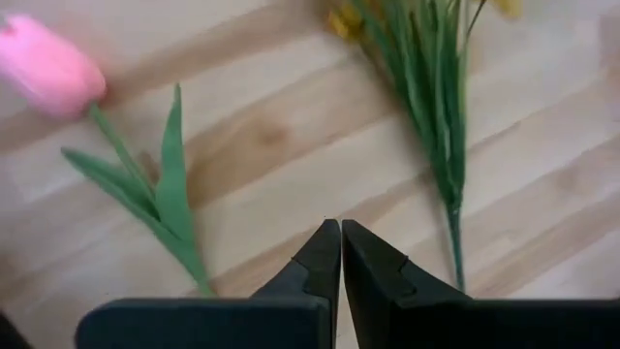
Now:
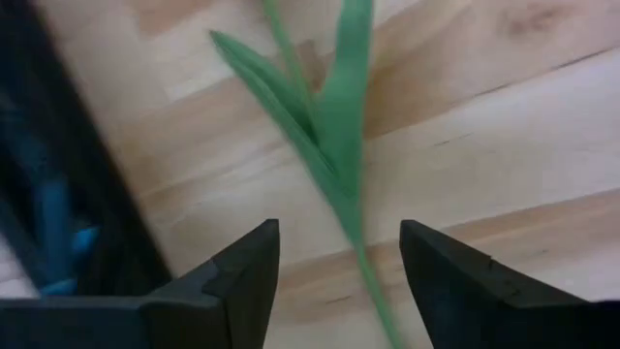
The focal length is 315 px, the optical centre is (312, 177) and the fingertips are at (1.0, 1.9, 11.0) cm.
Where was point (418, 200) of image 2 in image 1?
[238, 240]
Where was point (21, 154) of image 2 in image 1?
out of view
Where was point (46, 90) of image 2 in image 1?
out of view
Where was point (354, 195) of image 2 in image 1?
[194, 248]
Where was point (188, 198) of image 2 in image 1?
[51, 279]
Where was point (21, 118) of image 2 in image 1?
out of view
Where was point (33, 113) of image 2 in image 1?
out of view
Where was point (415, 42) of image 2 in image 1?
[212, 151]
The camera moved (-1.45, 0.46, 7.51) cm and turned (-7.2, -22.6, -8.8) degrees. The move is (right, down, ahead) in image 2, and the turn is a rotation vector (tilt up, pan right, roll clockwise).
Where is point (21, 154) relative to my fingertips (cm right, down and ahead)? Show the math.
Match in image 1: out of view, so can't triangulate
Depth ~ 13.2 cm
Right of the camera ~ -12.4 cm
Down from the camera ~ -1.0 cm
Offset = (right, down, depth) - fingertips = (-12.4, -1.0, 13.2) - (1.0, 1.9, 11.0) = (-13.4, -2.9, 2.2) cm
Between the fingers? no
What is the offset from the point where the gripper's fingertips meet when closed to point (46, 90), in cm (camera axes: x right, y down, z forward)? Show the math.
Match in image 1: out of view, so can't triangulate
Depth ~ 12.9 cm
Right of the camera = (x - centre x) * depth / focal length = (46 - 312) * 12.9 / 315 = -10.9 cm
Down from the camera = (y - centre y) * depth / focal length = (90 - 177) * 12.9 / 315 = -3.6 cm
Offset = (right, down, depth) - fingertips = (-10.9, -3.6, 12.9) - (1.0, 1.9, 11.0) = (-11.9, -5.5, 1.9) cm
Between the fingers? no
